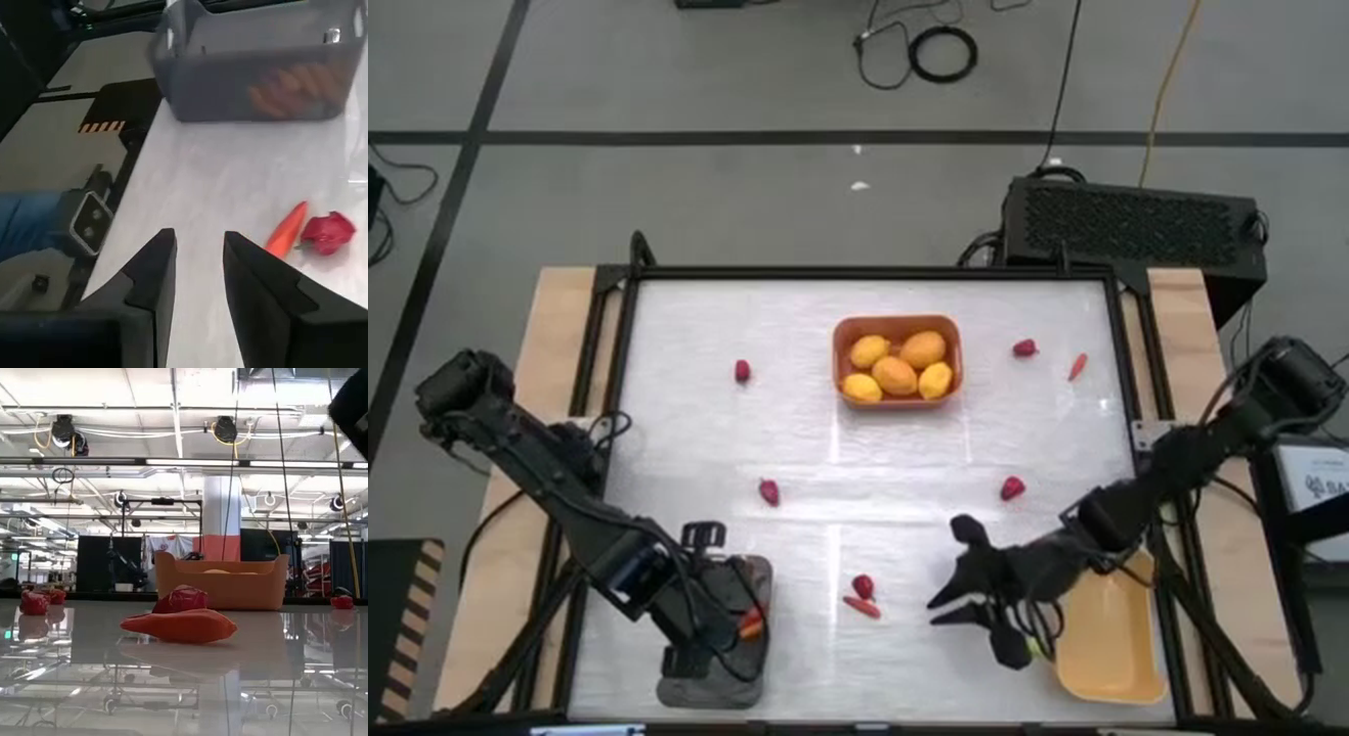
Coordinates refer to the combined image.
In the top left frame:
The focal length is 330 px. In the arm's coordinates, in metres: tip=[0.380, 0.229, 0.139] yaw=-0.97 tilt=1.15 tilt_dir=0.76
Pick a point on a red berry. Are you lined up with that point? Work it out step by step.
Red berry: pixel (328, 232)
Where the gripper would land if lowered vertically: (264, 360)
Offset right in the picture ≈ 0.059 m
Offset up in the picture ≈ 0.068 m
Picture right, in the arm's axes = (cos(yaw), sin(yaw)) = (cos(-0.97), sin(-0.97)) = (0.565, -0.825)
Picture up, in the arm's axes = (-sin(yaw), cos(yaw)) = (0.825, 0.565)
Move = offset right · picture right + offset up · picture up = 0.059 · (0.565, -0.825) + 0.068 · (0.825, 0.565) = (0.089, -0.010) m
New position = tip + move = (0.380, 0.229) + (0.089, -0.010) = (0.469, 0.219) m
Distance to move = √(0.089² + (-0.010)²) = 0.090 m
Lined up (within 0.02 m)? 0.090 ≥ 0.02, so no
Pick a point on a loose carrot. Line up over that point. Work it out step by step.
Loose carrot: pixel (283, 230)
Where the gripper would land if lowered vertically: (264, 360)
Offset right in the picture ≈ 0.031 m
Offset up in the picture ≈ 0.081 m
Picture right, in the arm's axes = (cos(yaw), sin(yaw)) = (cos(-0.97), sin(-0.97)) = (0.565, -0.825)
Picture up, in the arm's axes = (-sin(yaw), cos(yaw)) = (0.825, 0.565)
Move = offset right · picture right + offset up · picture up = 0.031 · (0.565, -0.825) + 0.081 · (0.825, 0.565) = (0.084, 0.020) m
New position = tip + move = (0.380, 0.229) + (0.084, 0.020) = (0.464, 0.249) m
Distance to move = √(0.084² + 0.020²) = 0.086 m
Lined up to begin with (within 0.02 m)? 0.086 ≥ 0.02, so no
